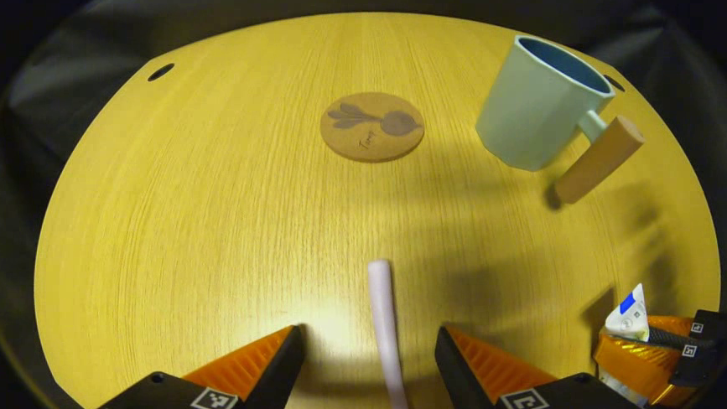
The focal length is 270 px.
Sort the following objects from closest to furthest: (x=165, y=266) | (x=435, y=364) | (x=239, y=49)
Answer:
(x=435, y=364)
(x=165, y=266)
(x=239, y=49)

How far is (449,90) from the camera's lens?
22.6cm

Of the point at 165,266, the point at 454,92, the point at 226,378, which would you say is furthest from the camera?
the point at 454,92

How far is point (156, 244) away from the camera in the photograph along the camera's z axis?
15.9cm

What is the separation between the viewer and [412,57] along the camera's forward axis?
256 mm

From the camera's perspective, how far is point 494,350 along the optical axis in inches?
3.98

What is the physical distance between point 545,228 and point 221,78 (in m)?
0.363

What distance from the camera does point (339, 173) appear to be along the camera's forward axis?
0.598ft

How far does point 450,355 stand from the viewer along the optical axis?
0.104 meters

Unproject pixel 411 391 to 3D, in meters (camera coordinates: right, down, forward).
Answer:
(0.027, 0.120, 0.116)

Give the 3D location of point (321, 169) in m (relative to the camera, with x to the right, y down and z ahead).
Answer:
(-0.029, -0.028, 0.184)

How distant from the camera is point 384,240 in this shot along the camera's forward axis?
159 mm

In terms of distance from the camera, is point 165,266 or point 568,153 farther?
point 568,153

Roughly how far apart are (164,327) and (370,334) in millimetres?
145

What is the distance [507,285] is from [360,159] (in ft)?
0.448

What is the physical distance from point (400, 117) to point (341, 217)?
0.344 ft

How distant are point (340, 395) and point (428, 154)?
0.190m

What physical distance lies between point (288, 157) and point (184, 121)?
0.145m

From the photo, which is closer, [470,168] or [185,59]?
[470,168]

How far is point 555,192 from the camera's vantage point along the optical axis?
0.174 meters

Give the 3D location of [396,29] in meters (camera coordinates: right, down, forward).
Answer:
(0.043, -0.278, 0.296)

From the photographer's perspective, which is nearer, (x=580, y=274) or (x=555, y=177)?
(x=580, y=274)

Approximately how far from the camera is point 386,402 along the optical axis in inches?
4.45
